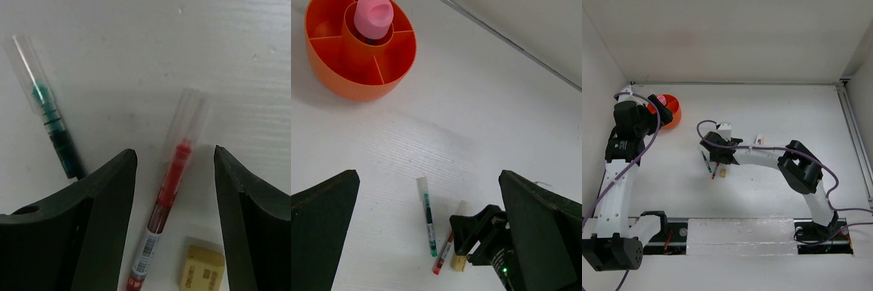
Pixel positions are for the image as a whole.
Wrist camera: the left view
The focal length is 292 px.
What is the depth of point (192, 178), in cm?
16.3
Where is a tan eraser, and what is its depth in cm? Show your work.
Location: (201, 269)
Edge pixels: (182, 266), (222, 275)
Span in the image = sqrt((222 - 182)^2 + (275 - 266)^2) = 41 px
Real span ≈ 2.3 cm
Distance from the camera = focal length * real span / span in the image = 292 * 2.3 / 41 = 16.4 cm
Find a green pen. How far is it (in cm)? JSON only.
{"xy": [47, 115], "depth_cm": 16.1}
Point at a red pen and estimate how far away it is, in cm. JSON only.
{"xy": [173, 188], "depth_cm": 16.0}
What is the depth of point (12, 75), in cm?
16.4
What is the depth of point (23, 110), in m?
0.17
